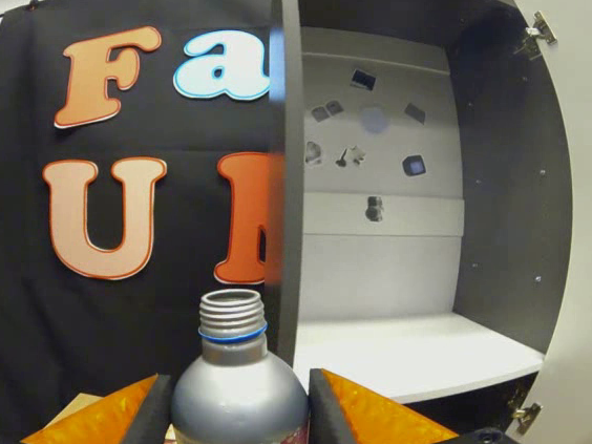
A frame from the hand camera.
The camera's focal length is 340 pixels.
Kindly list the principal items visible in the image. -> The principal items are a bottle, orange gripper fingers, an open cabinet, small pictures and large decorative letters.
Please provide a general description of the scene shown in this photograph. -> A silver bottle without a cap stands between two orange gripper fingers in the foreground. Behind it, an open cabinet with a pale interior and dark side panels occupies the right side, with several small pictures on its back panel. On the left, large decorative letters are displayed against a black cloth-like background.
Straight-line distance, the bottle located at [239, 430] to the cabinet located at [408, 262]? Round it. -> The bottle located at [239, 430] and the cabinet located at [408, 262] sit about 54cm from each other.
Is it the case that the bottle located at [239, 430] is closer to the camera than pixel [120, 4]? -> Yes.
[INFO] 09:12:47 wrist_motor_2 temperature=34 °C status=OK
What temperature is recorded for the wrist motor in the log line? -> 34 °C
How far from the camera would you say the cabinet located at [408, 262] is? Round it. -> The cabinet located at [408, 262] is at a depth of 59cm.
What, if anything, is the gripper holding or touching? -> A silver bottle
